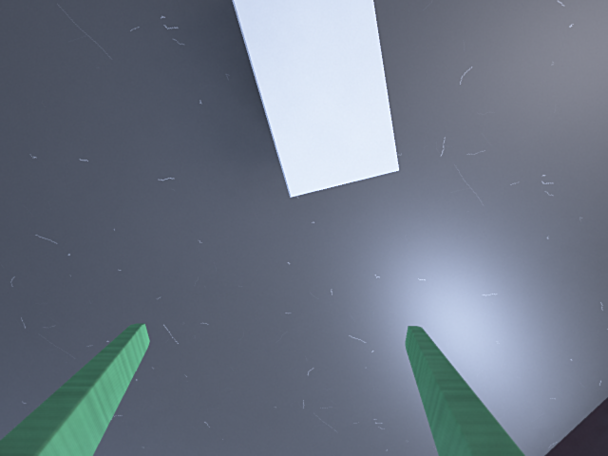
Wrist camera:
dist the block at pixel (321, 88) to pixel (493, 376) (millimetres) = 333
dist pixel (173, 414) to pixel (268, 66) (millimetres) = 378
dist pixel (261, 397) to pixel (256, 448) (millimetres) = 86
